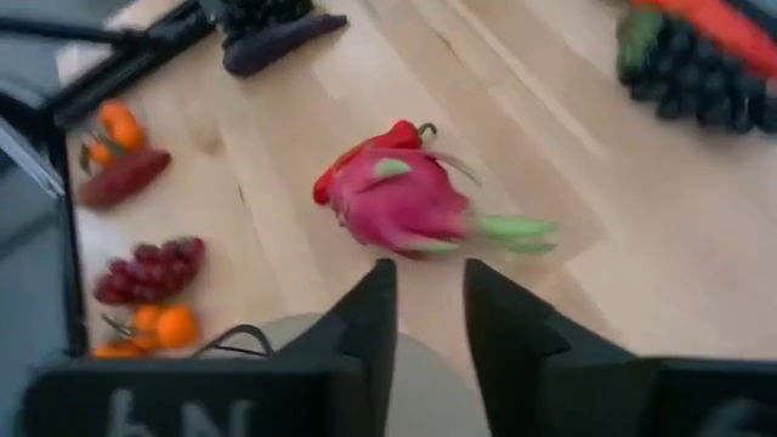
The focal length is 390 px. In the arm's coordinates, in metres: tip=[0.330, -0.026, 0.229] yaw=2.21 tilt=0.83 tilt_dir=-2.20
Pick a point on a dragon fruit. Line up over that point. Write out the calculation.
Dragon fruit: at (401, 199)
Going straight down, the gripper lands at: (488, 354)
Gap right in the picture ≈ -0.052 m
Gap up in the picture ≈ 0.112 m
Picture right, in the arm's axes = (cos(yaw), sin(yaw)) = (cos(2.21), sin(2.21)) = (-0.597, 0.803)
Picture up, in the arm's axes = (-sin(yaw), cos(yaw)) = (-0.803, -0.597)
Move = gap right × picture right + gap up × picture up = -0.052 × (-0.597, 0.803) + 0.112 × (-0.803, -0.597) = (-0.059, -0.109) m
Target = tip + move = (0.330, -0.026) + (-0.059, -0.109) = (0.271, -0.135) m
Length of the move = √((-0.059)² + (-0.109)²) = 0.124 m
Already lined up (within 0.02 m)? 0.124 ≥ 0.02, so no
